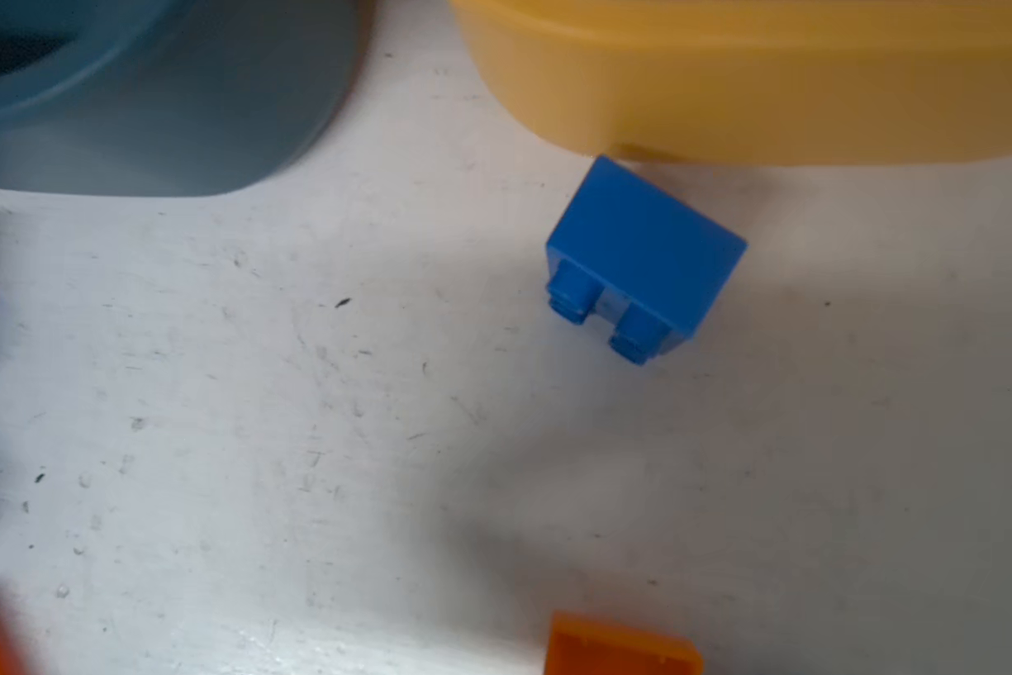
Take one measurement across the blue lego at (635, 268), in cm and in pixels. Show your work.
Physical size ≈ 3.1 cm
Edges: (558, 222), (707, 312)
Size in the image = √((707 - 558)² + (312 - 222)²) = 174 px
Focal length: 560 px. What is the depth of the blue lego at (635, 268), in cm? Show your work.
Depth = focal length × physical size / size in the image = 560 × 3.1 / 174 = 10.0 cm
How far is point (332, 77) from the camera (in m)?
0.128
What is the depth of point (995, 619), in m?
0.118
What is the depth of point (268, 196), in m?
0.147
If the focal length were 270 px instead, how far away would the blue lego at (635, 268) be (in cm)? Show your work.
Depth = focal length × physical size / size in the image = 270 × 3.1 / 174 = 4.8 cm
